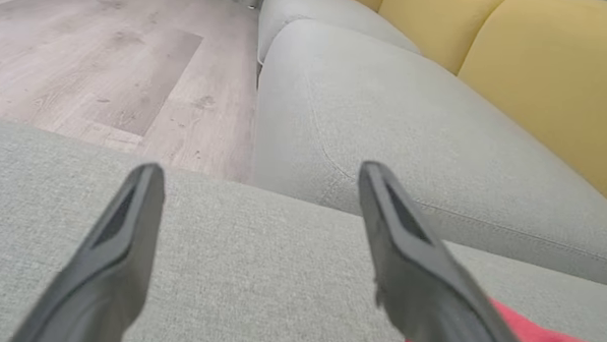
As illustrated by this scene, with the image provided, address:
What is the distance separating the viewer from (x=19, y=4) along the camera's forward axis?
173.8 cm

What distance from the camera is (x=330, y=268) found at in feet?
1.092

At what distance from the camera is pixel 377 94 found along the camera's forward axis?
34.38 inches

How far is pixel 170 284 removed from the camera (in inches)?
10.29

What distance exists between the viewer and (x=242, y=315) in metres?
0.262

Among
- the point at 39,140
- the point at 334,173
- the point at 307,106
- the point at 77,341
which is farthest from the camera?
the point at 307,106

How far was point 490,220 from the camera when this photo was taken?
636mm

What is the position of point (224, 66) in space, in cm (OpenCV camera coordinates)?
(-32.2, -42.2, 196.4)

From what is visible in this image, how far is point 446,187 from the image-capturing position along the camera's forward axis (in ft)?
2.111

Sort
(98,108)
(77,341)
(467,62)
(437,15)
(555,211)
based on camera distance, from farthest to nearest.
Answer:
1. (437,15)
2. (467,62)
3. (98,108)
4. (555,211)
5. (77,341)

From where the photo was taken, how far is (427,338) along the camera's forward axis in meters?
0.076

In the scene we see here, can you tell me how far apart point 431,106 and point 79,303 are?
2.935ft

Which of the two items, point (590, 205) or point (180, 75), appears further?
point (180, 75)

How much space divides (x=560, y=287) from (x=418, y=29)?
176.8 centimetres

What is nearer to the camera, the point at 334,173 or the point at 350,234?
the point at 350,234

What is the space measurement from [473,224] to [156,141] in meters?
0.820

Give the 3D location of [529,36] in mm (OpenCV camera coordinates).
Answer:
(593, -358, 1340)

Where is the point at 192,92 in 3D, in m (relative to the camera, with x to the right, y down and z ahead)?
(-0.365, -0.260, 1.593)

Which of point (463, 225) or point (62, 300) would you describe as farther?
point (463, 225)

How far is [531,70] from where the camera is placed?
127.9 cm

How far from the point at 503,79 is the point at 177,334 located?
4.411 feet

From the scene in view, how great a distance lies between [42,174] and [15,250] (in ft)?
0.280

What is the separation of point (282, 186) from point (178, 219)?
36.4 centimetres
